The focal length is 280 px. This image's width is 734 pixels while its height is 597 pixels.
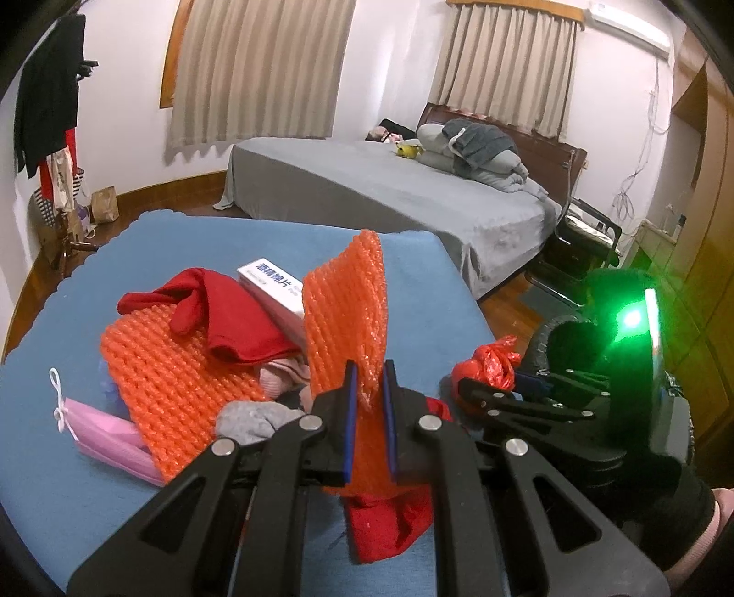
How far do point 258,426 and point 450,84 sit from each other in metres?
3.215

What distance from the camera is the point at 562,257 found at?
1.788 meters

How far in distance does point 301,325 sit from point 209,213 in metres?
1.901

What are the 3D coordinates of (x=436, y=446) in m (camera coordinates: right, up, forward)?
(0.017, -0.037, 0.063)

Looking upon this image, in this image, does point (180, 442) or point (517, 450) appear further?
point (180, 442)

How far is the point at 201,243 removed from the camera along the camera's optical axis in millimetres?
350

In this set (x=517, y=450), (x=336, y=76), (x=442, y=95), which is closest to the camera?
(x=517, y=450)

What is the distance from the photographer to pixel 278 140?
155.0 cm

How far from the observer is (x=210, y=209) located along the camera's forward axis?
5.554 ft

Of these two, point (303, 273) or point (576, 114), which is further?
point (576, 114)

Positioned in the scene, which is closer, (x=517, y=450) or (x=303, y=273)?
(x=517, y=450)

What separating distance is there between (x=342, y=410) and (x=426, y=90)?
3416 mm

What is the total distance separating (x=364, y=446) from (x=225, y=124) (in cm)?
245.6

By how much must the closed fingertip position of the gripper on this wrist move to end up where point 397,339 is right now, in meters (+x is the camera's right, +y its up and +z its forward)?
(0.027, -0.002, 0.138)

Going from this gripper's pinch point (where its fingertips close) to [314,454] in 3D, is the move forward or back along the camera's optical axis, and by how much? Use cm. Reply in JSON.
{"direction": "back", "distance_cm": 6.4}

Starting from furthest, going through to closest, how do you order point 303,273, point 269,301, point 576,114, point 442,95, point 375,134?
point 375,134 > point 442,95 > point 576,114 > point 303,273 > point 269,301

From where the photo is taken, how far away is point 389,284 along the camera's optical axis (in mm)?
346

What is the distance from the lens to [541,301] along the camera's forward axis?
1.429 meters

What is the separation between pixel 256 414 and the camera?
0.125 metres

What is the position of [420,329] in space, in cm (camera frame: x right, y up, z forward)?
(5.3, -2.9, 28.5)

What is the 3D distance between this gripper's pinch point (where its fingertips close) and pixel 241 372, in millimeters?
80

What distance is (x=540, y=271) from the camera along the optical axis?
5.617 feet

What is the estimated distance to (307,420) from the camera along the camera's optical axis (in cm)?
7.6

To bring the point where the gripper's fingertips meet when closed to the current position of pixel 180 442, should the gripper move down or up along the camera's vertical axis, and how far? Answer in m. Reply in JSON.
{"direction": "down", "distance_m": 0.036}

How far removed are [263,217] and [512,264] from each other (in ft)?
4.422

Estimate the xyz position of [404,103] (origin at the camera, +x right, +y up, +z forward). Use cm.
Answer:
(41.7, 230.3, 269.1)

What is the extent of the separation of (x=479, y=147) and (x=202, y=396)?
1763 millimetres
